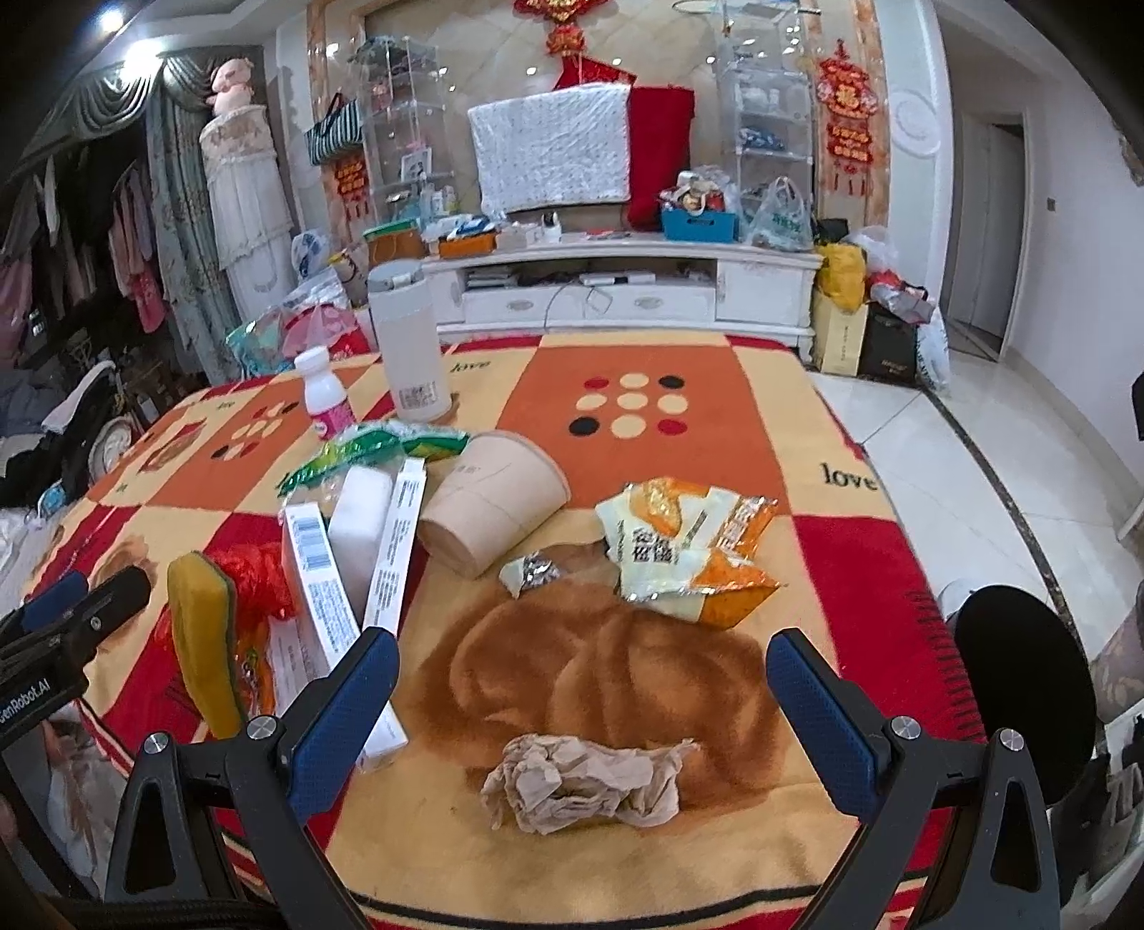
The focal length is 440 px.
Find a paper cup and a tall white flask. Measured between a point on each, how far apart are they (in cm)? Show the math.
Paper cup: pixel (502, 488), depth ≈ 27.6 cm
Tall white flask: pixel (402, 317), depth ≈ 37.9 cm
Gap across the image ≈ 21.2 cm
Depth gap = 37.9 − 27.6 = 10.3 cm
Total distance = √(gap across the image² + depth gap²) = √(21.2² + 10.3²) = 23.6 cm
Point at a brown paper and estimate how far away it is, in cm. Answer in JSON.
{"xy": [554, 782], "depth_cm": 14.0}
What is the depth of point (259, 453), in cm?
45.1
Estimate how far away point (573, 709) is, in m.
0.210
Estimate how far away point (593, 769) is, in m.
0.150
